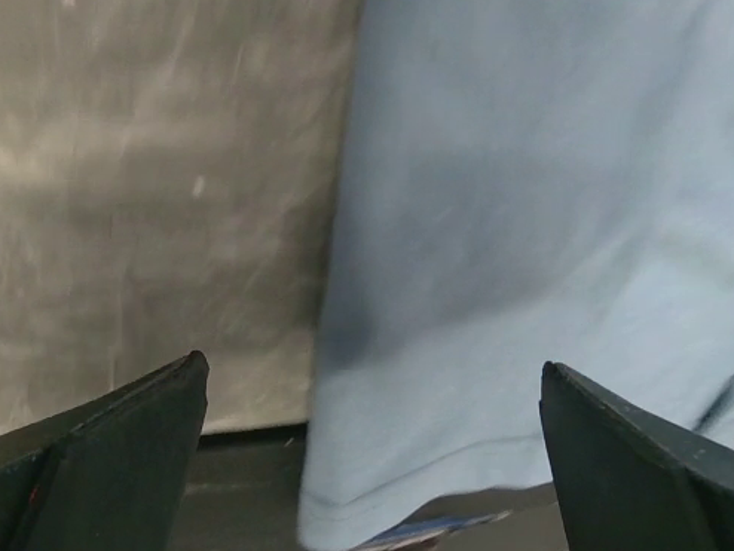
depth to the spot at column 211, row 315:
156 mm
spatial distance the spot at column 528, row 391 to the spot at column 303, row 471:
89 mm
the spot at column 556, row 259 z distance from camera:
189 mm
